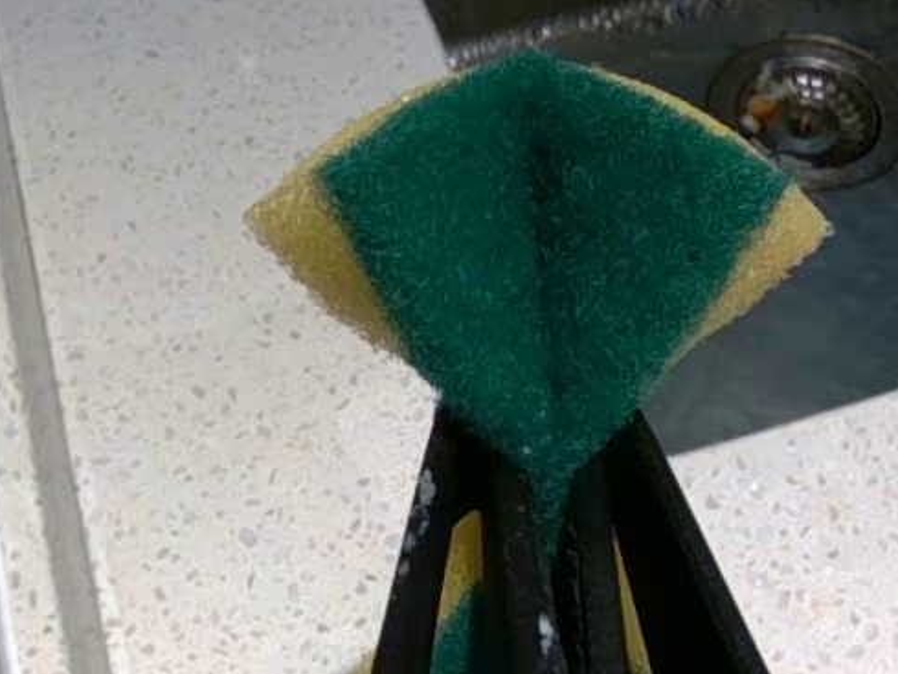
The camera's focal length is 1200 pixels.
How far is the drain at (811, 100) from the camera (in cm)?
74.4
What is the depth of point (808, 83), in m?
0.713
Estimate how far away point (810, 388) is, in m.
0.603
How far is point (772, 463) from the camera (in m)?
0.354
